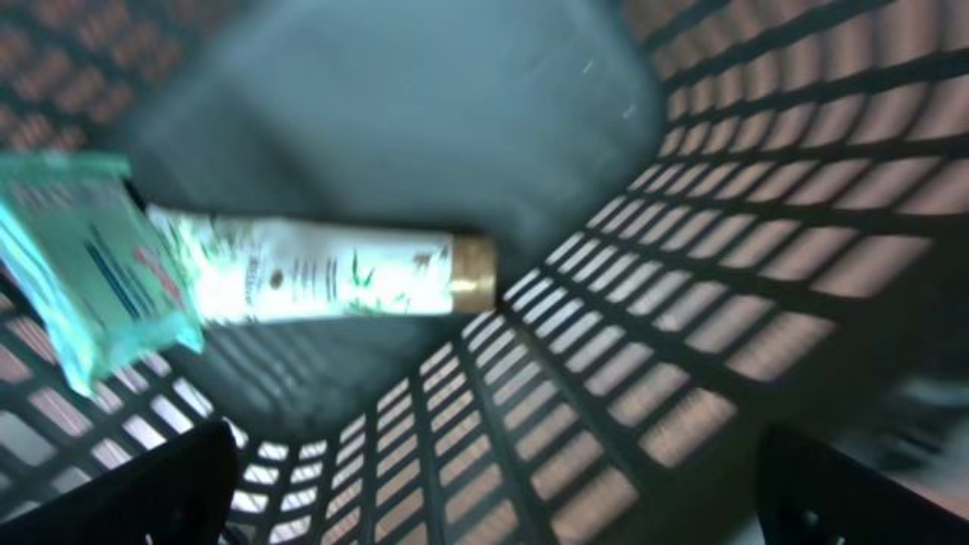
Question: After going 10 in forward, am I still short of the green packet?
Answer: no

Question: gripper to the green packet: go left or go right?
Answer: left

